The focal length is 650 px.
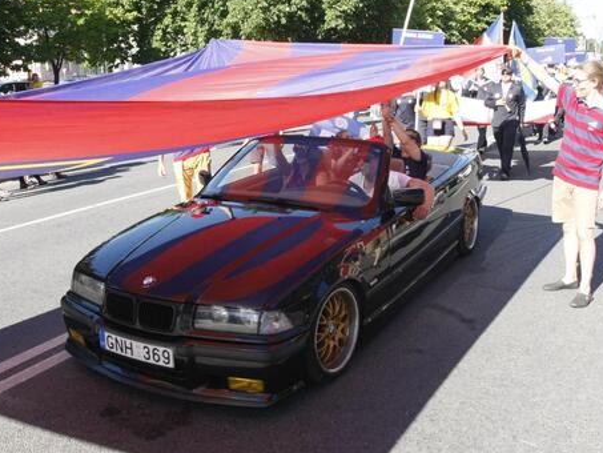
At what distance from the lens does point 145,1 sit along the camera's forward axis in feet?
130

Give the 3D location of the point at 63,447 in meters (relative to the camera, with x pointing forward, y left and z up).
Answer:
(3.47, 1.25, -1.16)

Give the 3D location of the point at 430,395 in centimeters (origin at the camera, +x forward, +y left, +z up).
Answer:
(396, -78, -101)

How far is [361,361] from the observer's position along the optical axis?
4423mm

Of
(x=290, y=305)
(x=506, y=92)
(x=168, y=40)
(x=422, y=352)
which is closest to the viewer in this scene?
(x=290, y=305)

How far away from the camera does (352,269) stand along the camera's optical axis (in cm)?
420

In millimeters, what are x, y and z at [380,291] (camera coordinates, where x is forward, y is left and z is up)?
(4600, -552, -452)

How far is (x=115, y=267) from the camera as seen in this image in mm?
4043

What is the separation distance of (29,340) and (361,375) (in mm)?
2472

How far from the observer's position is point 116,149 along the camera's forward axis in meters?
3.31

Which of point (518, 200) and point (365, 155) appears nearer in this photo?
point (365, 155)

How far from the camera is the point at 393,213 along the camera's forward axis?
4903 mm

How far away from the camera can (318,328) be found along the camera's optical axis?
156 inches

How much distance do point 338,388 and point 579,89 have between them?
3.16 meters

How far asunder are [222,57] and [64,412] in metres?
4.17

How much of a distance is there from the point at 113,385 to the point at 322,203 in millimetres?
1897

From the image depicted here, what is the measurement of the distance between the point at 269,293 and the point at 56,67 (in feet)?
142

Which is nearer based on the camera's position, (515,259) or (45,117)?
(45,117)

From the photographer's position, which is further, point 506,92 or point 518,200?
point 506,92

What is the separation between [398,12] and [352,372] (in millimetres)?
34203

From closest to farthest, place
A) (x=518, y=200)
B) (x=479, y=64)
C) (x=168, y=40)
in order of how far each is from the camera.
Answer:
(x=479, y=64) < (x=518, y=200) < (x=168, y=40)

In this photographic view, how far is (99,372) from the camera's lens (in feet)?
12.6

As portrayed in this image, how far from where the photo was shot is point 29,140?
3.00 meters
